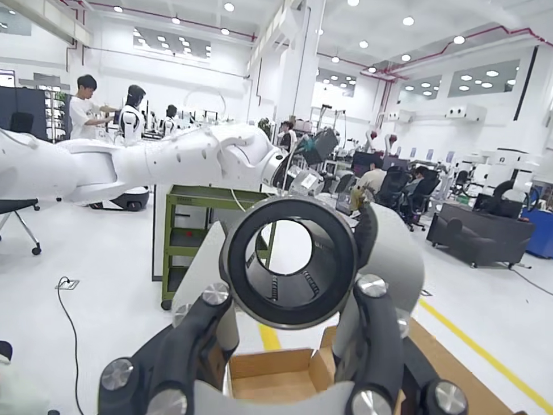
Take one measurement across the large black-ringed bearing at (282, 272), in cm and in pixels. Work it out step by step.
Real span ≈ 5.0 cm
Endpoints: (247, 313), (334, 214)
Span in the image = √((334 − 247)² + (313 − 214)²) = 132 px
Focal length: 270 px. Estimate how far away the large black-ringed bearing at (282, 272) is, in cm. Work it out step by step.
Depth = focal length × real span / span in the image = 270 × 5.0 / 132 = 10.2 cm
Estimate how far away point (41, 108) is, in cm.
422.2
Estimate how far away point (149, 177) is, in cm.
53.1
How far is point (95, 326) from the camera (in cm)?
147.5
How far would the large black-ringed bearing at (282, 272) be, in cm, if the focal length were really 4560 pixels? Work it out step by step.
Depth = focal length × real span / span in the image = 4560 × 5.0 / 132 = 172.7 cm
